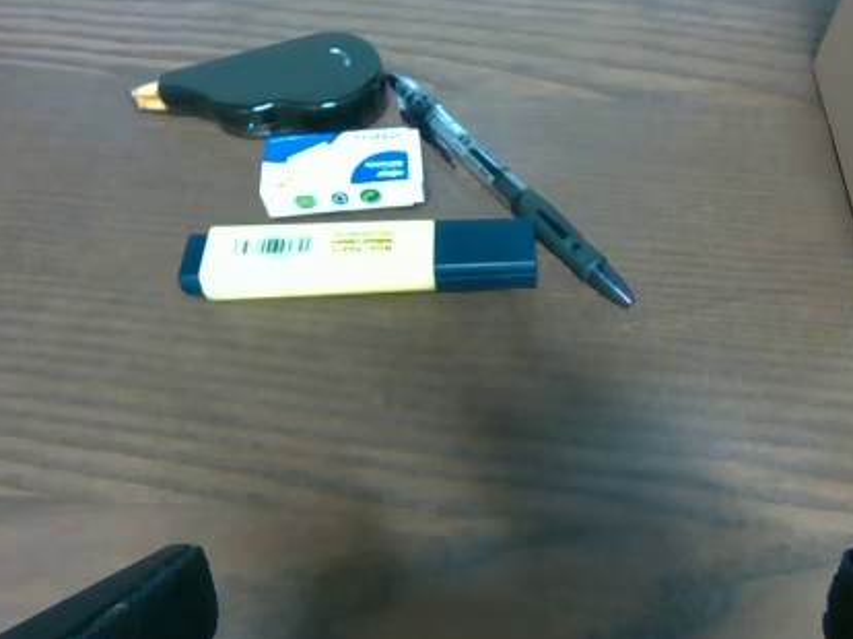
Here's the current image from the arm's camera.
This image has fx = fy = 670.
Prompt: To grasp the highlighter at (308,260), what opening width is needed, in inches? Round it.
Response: About 1 in.

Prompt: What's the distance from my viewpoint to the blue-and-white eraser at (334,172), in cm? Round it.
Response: About 23 cm.

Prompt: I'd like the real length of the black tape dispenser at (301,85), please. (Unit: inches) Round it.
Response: About 4 in.

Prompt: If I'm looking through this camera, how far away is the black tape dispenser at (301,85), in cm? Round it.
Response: About 25 cm.

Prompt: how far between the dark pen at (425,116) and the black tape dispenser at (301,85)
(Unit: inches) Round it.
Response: About 2 in.

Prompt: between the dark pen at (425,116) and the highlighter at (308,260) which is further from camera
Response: The dark pen.

